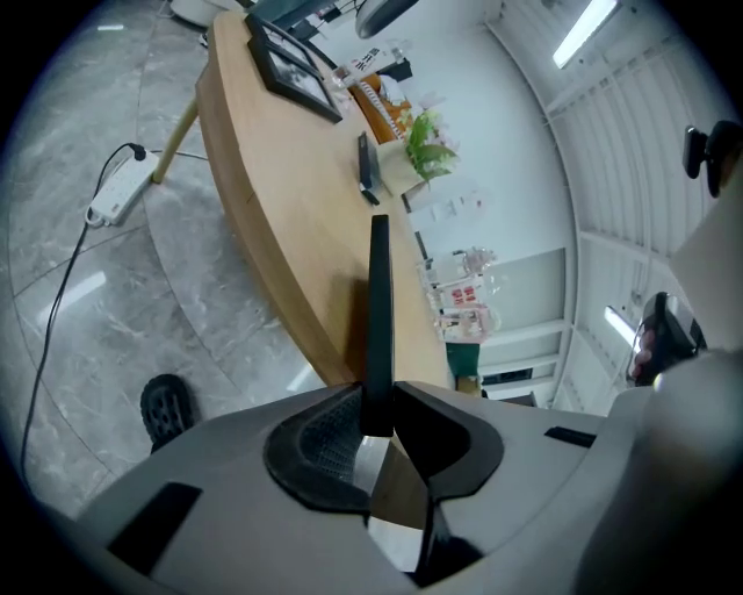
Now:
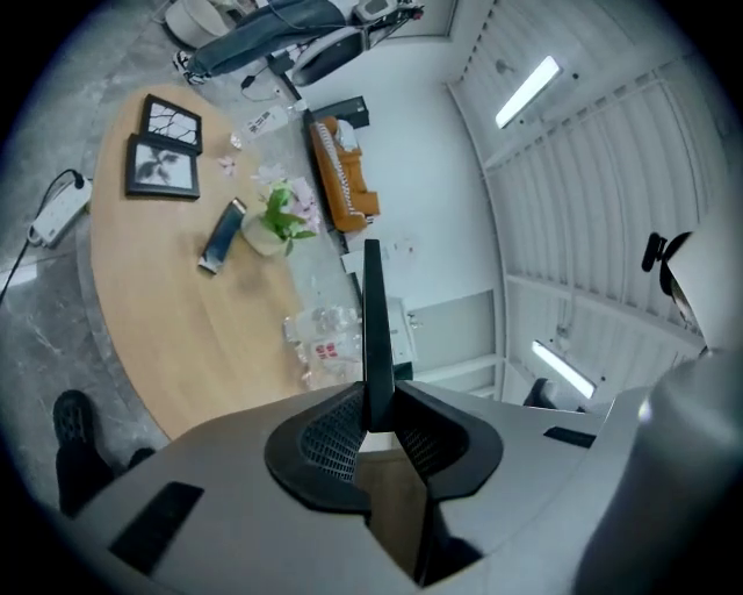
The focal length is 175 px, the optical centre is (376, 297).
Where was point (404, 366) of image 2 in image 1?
hidden
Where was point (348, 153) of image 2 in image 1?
[397, 108]
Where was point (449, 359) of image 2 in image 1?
[516, 322]
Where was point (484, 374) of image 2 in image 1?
[549, 341]
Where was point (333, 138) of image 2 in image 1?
[379, 95]
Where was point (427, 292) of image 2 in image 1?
[497, 249]
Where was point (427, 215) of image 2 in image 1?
[493, 165]
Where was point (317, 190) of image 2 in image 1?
hidden
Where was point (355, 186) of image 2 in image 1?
hidden
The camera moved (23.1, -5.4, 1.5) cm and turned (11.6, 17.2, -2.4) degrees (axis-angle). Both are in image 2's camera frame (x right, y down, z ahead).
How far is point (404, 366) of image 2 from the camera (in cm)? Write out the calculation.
Same point in image 1: hidden, so can't triangulate
Estimated depth ≈ 312.9 cm
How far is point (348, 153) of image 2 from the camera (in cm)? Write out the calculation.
Same point in image 1: (397, 108)
Lens distortion: too large to triangulate
Estimated depth ≈ 230.9 cm
